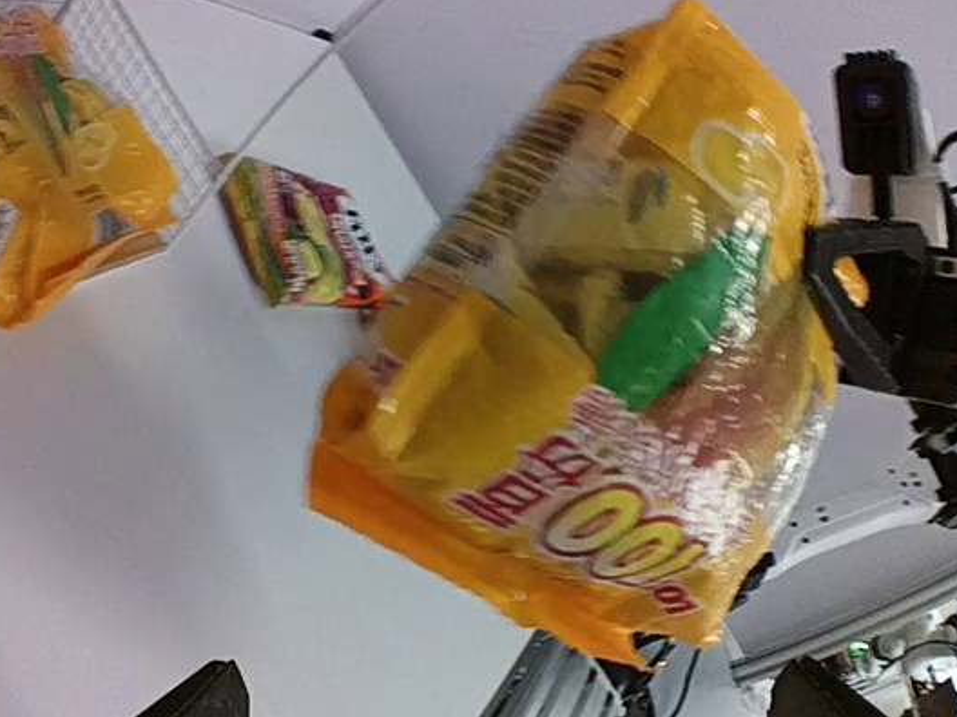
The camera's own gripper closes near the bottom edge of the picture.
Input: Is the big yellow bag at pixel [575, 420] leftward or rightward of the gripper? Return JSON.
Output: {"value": "right"}
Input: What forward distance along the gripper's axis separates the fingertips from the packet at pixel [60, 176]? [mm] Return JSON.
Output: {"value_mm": 169}
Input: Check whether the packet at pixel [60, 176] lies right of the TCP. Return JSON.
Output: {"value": false}
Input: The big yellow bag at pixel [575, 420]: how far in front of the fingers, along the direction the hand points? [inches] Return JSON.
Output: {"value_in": 2.4}
